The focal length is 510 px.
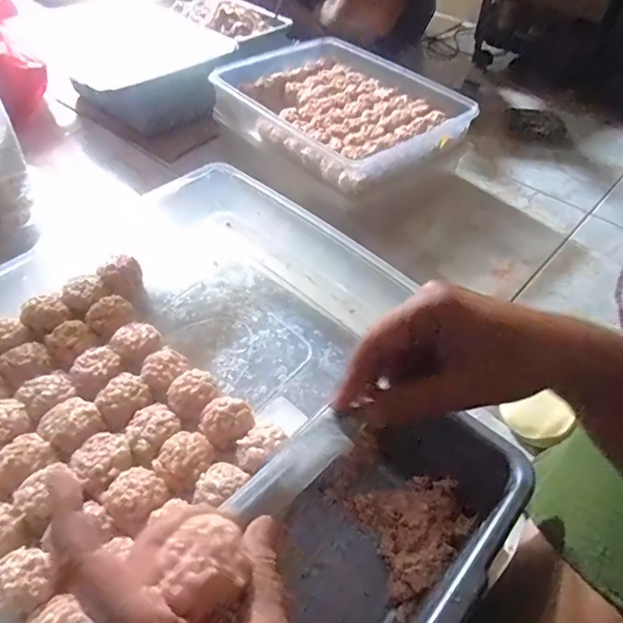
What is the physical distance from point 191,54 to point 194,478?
0.907 m

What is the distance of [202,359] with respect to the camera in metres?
0.446

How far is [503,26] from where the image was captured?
129.9 cm

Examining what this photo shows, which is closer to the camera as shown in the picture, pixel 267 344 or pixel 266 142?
pixel 267 344

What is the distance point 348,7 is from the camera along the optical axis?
116.6 centimetres

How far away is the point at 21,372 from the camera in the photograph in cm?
39.7

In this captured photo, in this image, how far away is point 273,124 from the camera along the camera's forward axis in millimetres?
779

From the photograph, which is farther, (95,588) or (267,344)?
(267,344)

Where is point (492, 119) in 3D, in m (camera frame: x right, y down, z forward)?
(0.423, -0.449, 1.197)

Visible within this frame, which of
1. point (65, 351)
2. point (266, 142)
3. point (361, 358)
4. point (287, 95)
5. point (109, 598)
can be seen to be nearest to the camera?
point (109, 598)

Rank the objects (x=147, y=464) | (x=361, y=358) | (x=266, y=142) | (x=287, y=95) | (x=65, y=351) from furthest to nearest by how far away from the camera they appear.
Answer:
1. (x=287, y=95)
2. (x=266, y=142)
3. (x=65, y=351)
4. (x=147, y=464)
5. (x=361, y=358)

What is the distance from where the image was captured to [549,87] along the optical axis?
1475mm

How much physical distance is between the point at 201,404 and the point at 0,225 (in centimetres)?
52.5

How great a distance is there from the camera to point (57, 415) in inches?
14.72

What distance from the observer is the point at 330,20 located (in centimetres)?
122.6

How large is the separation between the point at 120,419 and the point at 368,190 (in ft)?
1.571

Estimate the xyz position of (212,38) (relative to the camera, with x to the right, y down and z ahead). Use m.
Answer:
(-0.188, -0.518, 0.971)

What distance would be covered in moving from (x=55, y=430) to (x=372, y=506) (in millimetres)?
275

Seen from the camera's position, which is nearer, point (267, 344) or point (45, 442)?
point (45, 442)

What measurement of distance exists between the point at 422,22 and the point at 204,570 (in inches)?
49.19

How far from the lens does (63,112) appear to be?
1.009 m

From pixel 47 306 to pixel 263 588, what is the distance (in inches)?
12.60

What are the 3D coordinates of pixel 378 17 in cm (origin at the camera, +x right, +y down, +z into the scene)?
(15.1, -66.4, 115.7)
